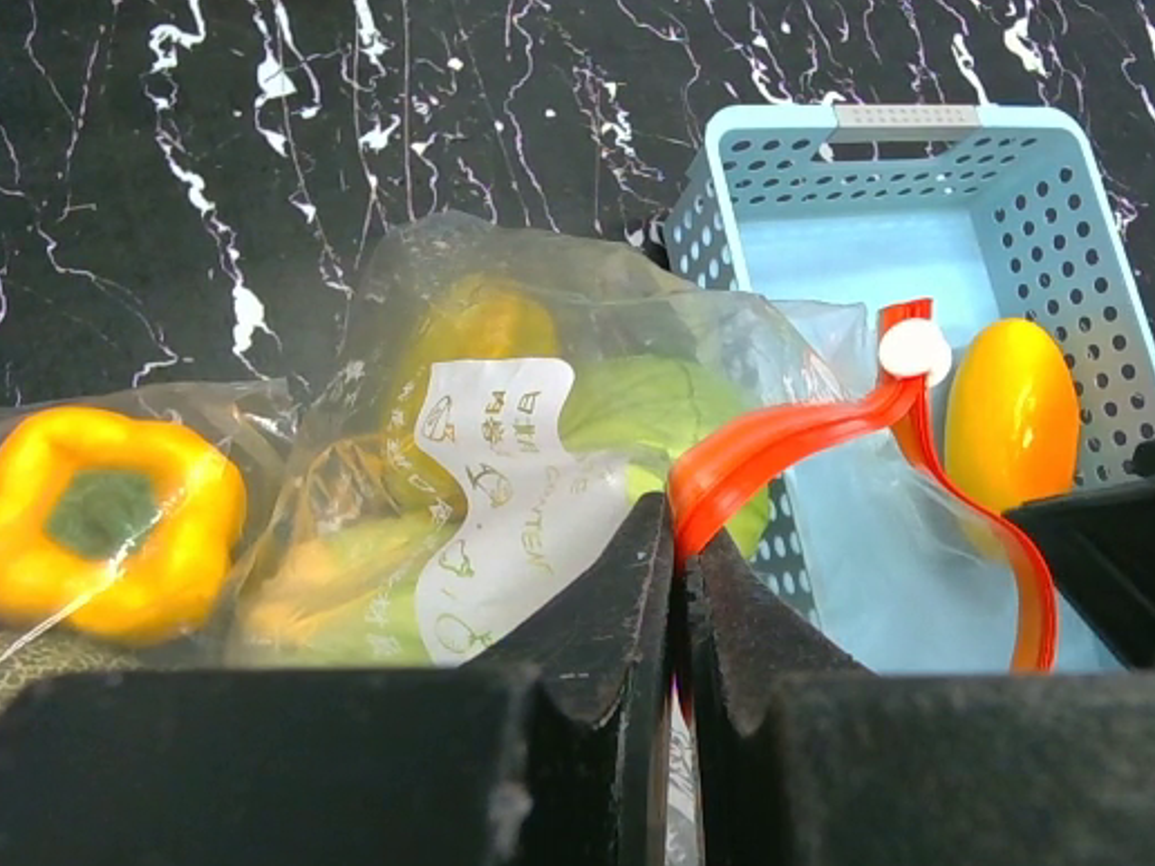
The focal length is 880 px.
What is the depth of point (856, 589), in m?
0.414
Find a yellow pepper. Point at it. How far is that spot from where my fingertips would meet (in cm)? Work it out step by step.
Where the fingertips would meet: pixel (678, 516), depth ≈ 14.9 cm
Yellow pepper: pixel (115, 511), depth ≈ 25.3 cm
Ahead = object depth - fingertip depth = 25.3 - 14.9 = 10.4 cm
Right of the fingertips ≈ -16.5 cm
Down from the fingertips ≈ 1.2 cm
Straight-line distance = √(ahead² + right² + down²) = √(10.4² + (-16.5)² + 1.2²) = 19.5 cm
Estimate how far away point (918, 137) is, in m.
0.396
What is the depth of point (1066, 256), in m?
0.446
